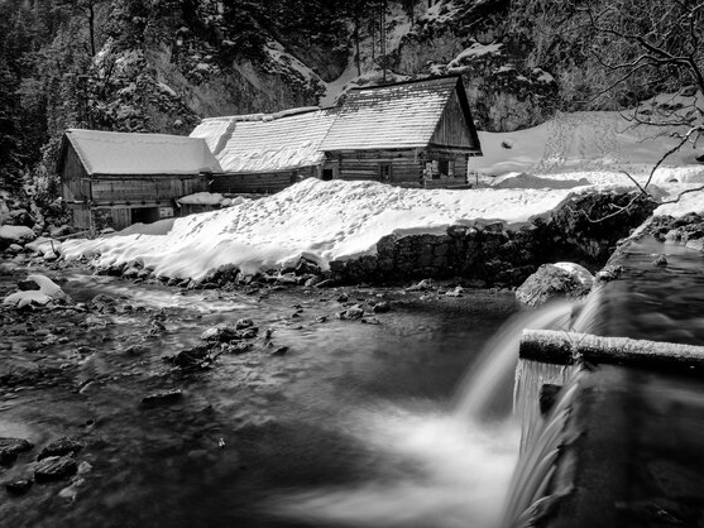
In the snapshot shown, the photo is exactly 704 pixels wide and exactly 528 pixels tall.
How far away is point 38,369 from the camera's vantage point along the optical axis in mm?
10126

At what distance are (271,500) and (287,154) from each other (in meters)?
29.2

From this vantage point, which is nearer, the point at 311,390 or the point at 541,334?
the point at 541,334

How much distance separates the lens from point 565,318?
9881mm

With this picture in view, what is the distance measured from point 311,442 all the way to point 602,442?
492 cm

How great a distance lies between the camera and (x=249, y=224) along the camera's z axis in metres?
22.7

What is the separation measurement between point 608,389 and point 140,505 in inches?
215

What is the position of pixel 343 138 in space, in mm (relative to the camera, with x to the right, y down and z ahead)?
(-563, -7820, 28759)

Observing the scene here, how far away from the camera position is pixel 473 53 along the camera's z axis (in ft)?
146

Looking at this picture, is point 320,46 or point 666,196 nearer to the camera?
point 666,196

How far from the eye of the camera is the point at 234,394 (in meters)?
8.93

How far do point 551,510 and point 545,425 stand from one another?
153 cm

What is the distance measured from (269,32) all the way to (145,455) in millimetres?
57767

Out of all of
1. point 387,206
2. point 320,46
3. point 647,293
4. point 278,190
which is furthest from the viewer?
point 320,46

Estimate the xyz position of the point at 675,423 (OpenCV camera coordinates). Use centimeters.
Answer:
(257, 127, 373)

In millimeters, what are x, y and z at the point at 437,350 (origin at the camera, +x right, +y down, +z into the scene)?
(2124, 2143, 11510)

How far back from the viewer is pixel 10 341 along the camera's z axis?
12003mm

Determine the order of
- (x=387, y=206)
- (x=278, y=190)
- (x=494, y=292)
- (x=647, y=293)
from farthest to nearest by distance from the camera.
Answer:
(x=278, y=190)
(x=387, y=206)
(x=494, y=292)
(x=647, y=293)

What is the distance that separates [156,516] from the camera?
5498mm

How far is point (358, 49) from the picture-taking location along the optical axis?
57.2 metres

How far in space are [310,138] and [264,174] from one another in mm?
4263

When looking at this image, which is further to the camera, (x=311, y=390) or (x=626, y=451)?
(x=311, y=390)

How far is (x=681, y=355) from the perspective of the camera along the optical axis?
460cm
